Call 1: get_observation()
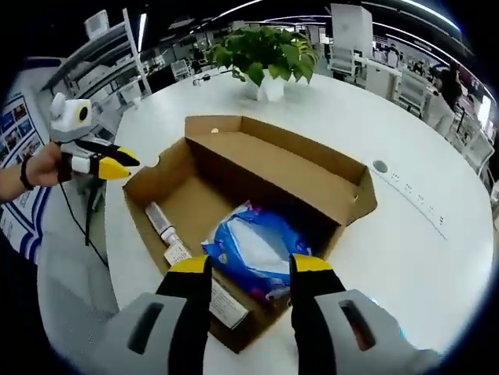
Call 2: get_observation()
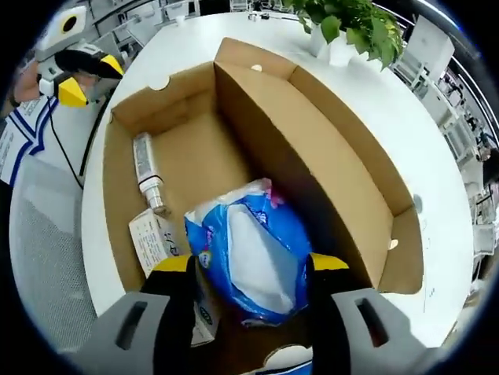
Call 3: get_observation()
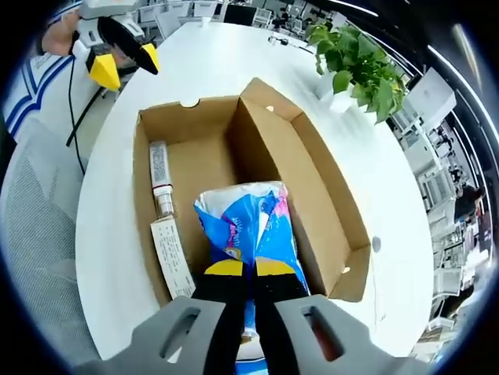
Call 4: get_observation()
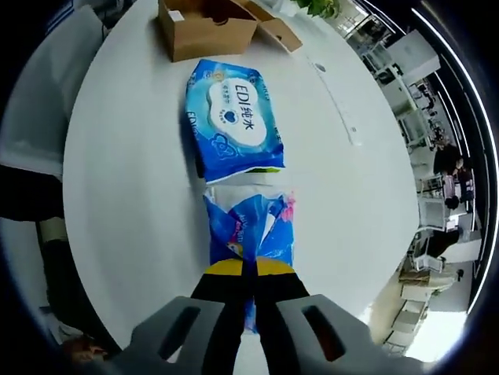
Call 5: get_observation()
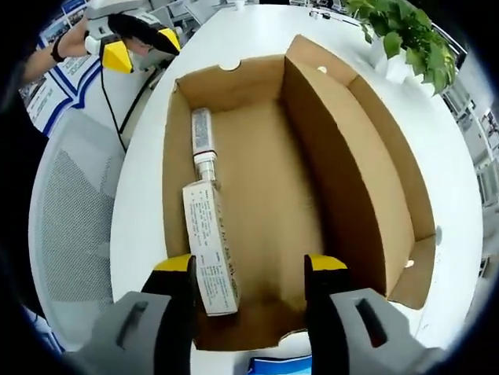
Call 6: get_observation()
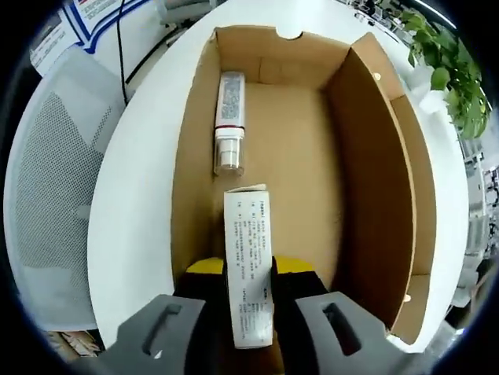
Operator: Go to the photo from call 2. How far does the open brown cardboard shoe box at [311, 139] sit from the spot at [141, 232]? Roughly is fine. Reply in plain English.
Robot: About 17 centimetres apart.
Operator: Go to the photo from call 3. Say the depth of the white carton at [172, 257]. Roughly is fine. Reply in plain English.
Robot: About 14 centimetres from the camera.
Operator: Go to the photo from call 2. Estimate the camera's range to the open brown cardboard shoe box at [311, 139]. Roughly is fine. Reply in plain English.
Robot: 14 centimetres.
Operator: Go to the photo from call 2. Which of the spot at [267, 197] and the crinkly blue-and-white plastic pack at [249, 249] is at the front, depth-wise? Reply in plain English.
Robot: Closer: the crinkly blue-and-white plastic pack at [249, 249]
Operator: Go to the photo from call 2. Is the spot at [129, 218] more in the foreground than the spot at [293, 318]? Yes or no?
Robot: no
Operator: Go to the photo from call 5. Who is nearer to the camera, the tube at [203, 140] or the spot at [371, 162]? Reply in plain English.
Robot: The spot at [371, 162].
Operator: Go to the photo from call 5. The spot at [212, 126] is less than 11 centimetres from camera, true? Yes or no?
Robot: no
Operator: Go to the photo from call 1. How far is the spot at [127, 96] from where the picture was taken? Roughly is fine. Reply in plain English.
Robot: Approximately 140 centimetres.
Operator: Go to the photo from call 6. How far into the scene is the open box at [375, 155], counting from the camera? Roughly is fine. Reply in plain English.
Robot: Approximately 12 centimetres.
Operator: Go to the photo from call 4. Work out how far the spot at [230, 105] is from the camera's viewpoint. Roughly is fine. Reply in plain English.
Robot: 19 centimetres or so.
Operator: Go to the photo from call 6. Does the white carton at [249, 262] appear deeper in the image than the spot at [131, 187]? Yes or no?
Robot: no
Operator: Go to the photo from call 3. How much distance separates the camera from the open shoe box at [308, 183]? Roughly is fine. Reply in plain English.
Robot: About 22 centimetres from the camera.
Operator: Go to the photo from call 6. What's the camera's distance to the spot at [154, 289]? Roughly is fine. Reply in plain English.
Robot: Close to 14 centimetres.
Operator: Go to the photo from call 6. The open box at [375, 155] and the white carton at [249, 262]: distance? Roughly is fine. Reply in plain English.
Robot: They're about 13 centimetres apart.
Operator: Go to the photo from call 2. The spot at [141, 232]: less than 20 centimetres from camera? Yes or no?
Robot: yes
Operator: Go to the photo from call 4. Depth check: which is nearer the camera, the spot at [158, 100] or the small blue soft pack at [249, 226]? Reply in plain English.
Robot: Pretty sure it's the small blue soft pack at [249, 226].
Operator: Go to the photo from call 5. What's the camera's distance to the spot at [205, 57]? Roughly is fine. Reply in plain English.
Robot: About 33 centimetres from the camera.
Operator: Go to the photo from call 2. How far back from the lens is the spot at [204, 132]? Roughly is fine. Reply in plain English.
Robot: 22 centimetres.
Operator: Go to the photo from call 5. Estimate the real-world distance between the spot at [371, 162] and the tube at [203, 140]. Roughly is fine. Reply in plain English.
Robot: Close to 19 centimetres.
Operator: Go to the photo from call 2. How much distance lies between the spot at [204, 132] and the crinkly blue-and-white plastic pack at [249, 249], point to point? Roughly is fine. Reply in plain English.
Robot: Just about 17 centimetres.
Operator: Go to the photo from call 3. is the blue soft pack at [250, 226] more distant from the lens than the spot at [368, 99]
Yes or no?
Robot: no
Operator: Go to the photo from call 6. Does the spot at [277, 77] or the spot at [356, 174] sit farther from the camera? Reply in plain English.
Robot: That's the spot at [277, 77].
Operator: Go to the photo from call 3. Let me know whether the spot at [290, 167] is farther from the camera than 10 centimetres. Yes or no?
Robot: yes
